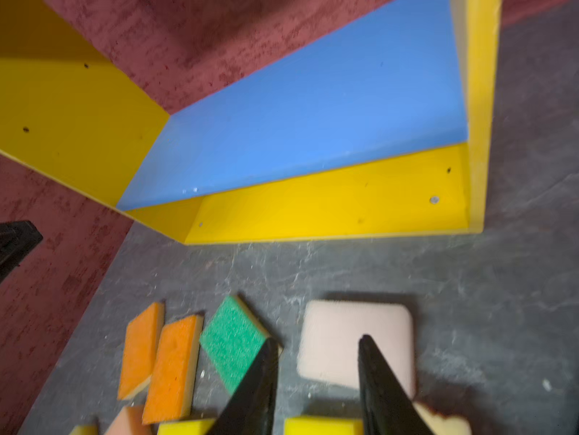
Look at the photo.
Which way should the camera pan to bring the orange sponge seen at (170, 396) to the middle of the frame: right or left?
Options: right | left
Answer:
left
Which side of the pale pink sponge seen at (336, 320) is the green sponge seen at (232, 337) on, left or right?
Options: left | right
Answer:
left
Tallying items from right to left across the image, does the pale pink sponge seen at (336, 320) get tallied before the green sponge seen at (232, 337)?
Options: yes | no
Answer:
yes
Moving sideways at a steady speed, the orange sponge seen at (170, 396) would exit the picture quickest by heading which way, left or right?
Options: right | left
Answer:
left
